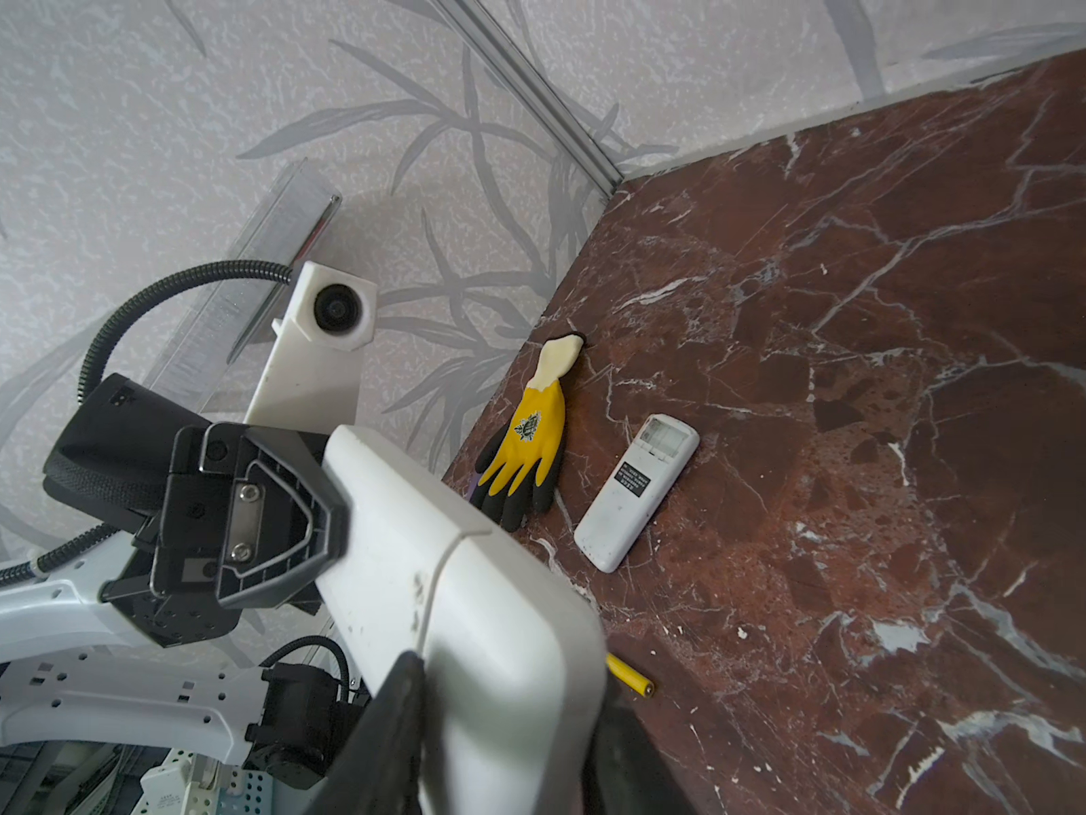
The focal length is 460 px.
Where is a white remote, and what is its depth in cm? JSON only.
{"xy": [658, 454], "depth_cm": 39.1}
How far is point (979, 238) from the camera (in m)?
0.291
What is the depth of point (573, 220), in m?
0.792
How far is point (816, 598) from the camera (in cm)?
26.8
